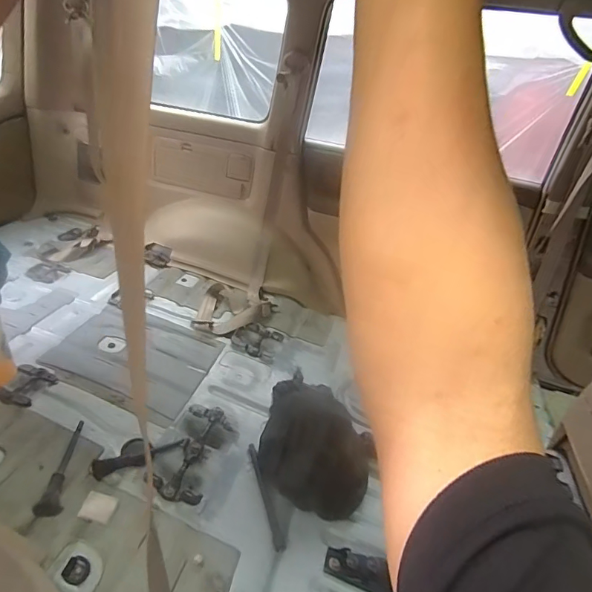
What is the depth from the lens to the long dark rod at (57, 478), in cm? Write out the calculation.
Edge pixels: (84, 422), (33, 515)
Actual size across the line of sight ≈ 22.0 cm
Size in pixels = √((84 − 33)² + (515 − 422)²) = 106 px
Focal length ≈ 430 px
Depth = focal length × actual size / size in pixels = 430 × 22.0 / 106 = 89.2 cm
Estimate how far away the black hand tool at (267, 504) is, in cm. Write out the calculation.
Edge pixels: (253, 444), (282, 551)
Actual size across the line of sight ≈ 23.8 cm
Size in pixels = √((282 − 253)² + (551 − 444)²) = 111 px
Depth = focal length × actual size / size in pixels = 430 × 23.8 / 111 = 92.2 cm
